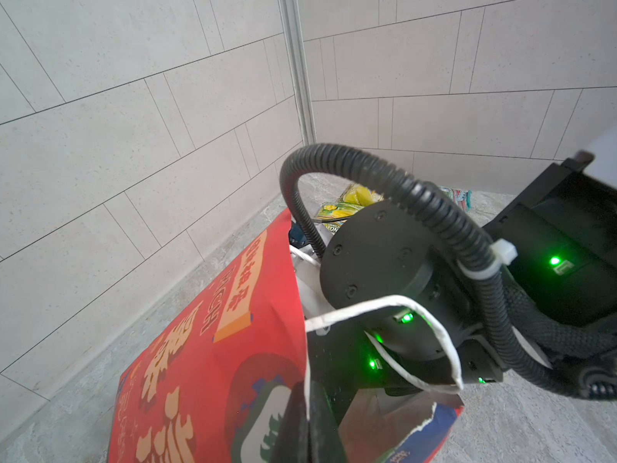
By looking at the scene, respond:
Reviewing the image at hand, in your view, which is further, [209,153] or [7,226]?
[209,153]

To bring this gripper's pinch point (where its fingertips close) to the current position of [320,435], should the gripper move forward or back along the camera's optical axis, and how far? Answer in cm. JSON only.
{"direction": "back", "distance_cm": 3.0}

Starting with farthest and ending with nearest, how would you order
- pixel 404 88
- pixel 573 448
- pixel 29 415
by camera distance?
pixel 404 88 > pixel 29 415 > pixel 573 448

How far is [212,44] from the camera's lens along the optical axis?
1.759 feet

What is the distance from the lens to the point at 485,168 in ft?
2.083

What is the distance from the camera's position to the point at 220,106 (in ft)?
1.895

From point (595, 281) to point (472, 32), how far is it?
0.573m

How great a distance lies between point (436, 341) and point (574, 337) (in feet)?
0.190

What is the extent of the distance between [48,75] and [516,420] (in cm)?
70.1

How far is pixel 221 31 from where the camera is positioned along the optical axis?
54.6cm

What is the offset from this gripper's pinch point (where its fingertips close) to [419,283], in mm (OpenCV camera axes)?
(51, -34, 22)

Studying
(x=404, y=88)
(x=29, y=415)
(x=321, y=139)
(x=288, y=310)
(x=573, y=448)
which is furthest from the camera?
(x=321, y=139)

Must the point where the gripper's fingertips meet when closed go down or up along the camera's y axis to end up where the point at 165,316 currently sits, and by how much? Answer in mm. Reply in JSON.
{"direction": "down", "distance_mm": 94}

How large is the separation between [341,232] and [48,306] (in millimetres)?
500

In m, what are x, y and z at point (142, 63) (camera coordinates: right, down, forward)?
(-0.278, -0.261, 0.443)

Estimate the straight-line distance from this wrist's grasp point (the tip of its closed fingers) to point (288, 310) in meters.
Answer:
0.029

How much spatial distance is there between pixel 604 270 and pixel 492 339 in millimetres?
67

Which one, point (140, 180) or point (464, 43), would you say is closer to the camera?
point (140, 180)

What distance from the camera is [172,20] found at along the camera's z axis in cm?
46.7

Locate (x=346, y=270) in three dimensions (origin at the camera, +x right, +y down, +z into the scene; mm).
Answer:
(20, 20, 139)

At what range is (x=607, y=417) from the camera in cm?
26.0

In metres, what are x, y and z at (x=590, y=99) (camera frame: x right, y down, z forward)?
(0.501, -0.218, 0.478)

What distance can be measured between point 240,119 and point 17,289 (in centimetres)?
49.2

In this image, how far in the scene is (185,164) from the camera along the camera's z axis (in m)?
0.536

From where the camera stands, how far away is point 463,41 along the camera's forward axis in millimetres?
531

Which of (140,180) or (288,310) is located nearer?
(288,310)

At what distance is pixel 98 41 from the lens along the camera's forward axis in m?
0.392
